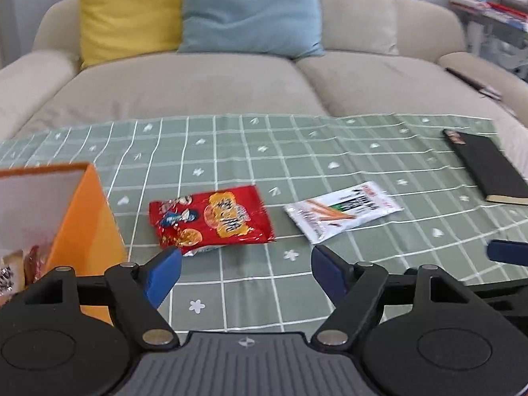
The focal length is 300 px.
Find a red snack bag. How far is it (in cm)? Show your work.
Pixel: (215, 219)
Edge pixels: (156, 230), (266, 212)
Apparent size = sqrt((266 - 156)^2 + (230 - 212)^2) = 111 px
Physical size ≈ 11.4 cm
Depth = focal length * physical size / apparent size = 300 * 11.4 / 111 = 30.8 cm
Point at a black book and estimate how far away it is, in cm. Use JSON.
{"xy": [495, 182], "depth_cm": 36.4}
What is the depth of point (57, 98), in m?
0.627
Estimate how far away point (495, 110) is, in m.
0.645
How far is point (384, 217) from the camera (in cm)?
32.8
